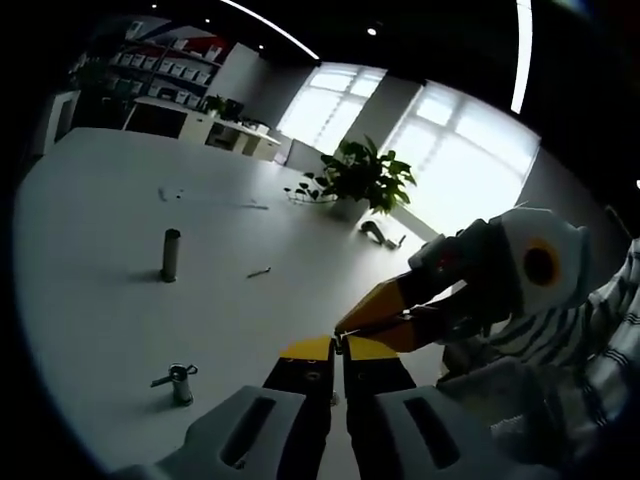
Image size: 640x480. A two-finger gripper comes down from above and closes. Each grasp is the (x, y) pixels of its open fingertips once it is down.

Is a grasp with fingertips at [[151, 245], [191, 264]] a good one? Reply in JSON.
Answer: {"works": true}

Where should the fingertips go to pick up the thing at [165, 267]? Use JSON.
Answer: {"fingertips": [[155, 252], [186, 257]]}

